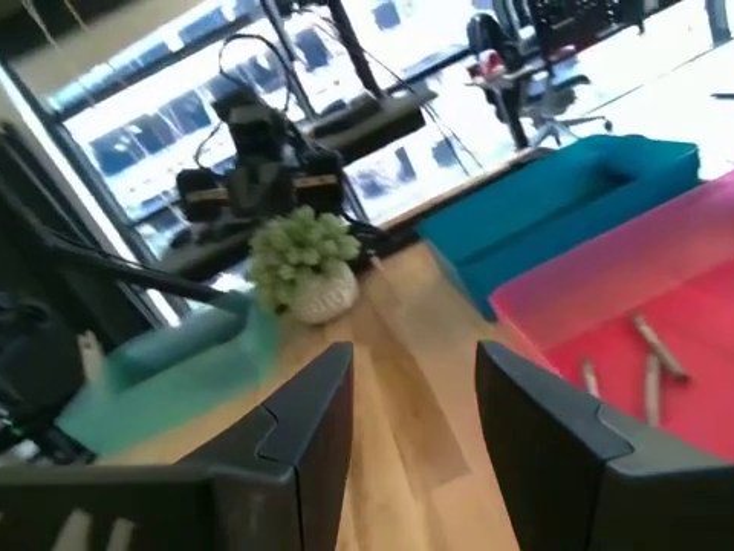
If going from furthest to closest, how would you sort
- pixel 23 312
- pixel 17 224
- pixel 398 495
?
pixel 23 312 → pixel 17 224 → pixel 398 495

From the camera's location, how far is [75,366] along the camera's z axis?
3.177 feet

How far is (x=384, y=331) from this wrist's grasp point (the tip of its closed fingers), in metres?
0.46

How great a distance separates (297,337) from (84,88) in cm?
322.4

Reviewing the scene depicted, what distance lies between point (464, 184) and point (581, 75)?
2.79m

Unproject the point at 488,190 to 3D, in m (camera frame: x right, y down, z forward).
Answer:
(0.152, -0.106, 0.616)

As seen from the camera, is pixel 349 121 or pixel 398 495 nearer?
pixel 398 495

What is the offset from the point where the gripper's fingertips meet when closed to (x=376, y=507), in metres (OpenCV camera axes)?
(-0.005, 0.143, 0.237)

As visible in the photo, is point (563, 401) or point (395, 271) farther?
point (395, 271)

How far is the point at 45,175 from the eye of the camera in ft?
8.96

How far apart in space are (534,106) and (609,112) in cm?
80.5

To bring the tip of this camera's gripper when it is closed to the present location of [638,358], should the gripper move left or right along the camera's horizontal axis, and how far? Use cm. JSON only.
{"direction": "right", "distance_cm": 18.4}

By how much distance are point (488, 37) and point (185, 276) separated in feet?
6.98

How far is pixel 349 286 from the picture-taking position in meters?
0.64

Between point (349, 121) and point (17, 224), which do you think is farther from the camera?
point (349, 121)

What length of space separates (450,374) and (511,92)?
245.3cm

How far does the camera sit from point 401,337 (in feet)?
1.75

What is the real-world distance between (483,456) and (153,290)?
55.5 centimetres

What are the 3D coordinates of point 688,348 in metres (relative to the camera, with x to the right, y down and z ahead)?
(0.226, 0.051, 0.342)

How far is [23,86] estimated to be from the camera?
9.953ft

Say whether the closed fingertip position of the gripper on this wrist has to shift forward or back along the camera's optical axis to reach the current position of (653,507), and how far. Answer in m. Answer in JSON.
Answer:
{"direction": "back", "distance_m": 0.059}

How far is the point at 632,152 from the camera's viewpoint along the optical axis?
552 millimetres

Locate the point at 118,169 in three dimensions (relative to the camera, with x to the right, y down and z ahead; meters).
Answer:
(-1.634, -0.699, 3.277)

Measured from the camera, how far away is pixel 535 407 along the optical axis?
0.08 meters

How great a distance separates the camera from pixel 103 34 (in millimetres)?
3036

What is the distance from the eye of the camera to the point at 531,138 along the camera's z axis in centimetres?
289.3

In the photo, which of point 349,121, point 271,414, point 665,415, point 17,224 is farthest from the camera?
point 349,121
